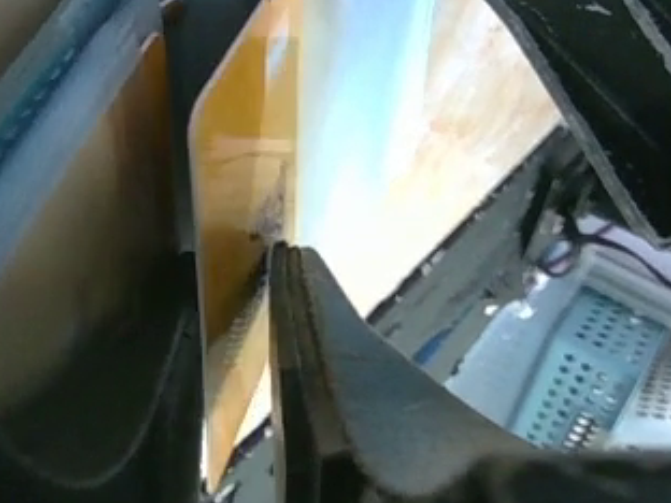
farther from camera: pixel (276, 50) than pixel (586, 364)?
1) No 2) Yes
1)

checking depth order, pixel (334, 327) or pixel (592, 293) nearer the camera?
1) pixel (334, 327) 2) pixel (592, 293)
1)

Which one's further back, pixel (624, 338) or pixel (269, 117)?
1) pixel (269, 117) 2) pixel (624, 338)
2)

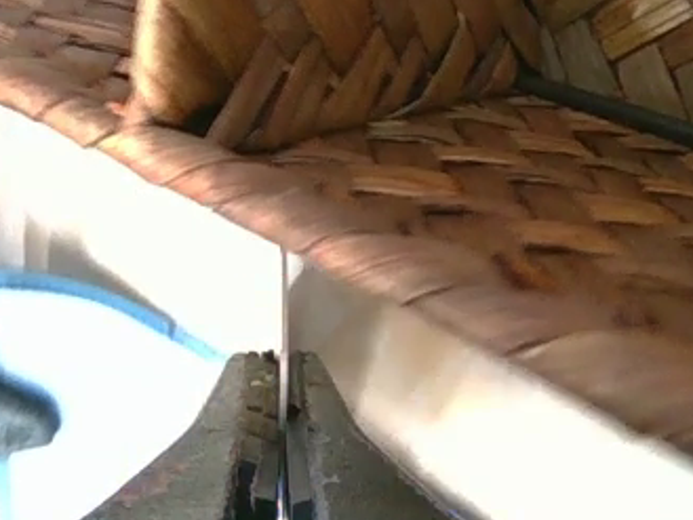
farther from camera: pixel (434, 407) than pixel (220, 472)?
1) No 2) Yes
2)

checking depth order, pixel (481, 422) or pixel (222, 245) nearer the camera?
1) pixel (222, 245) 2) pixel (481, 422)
2)

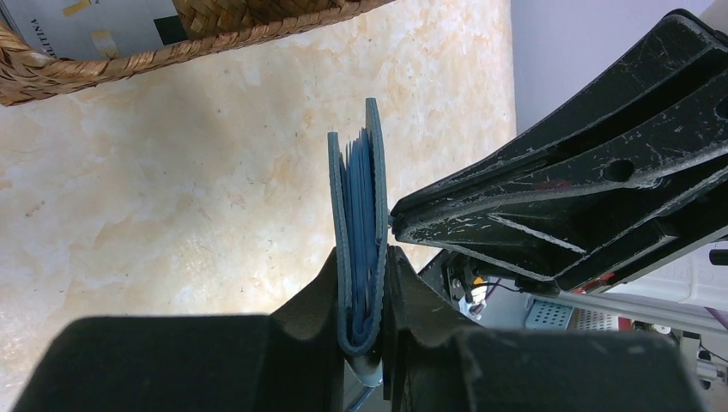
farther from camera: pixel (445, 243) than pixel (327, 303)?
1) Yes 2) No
1)

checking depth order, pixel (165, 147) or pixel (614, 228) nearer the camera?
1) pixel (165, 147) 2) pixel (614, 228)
2)

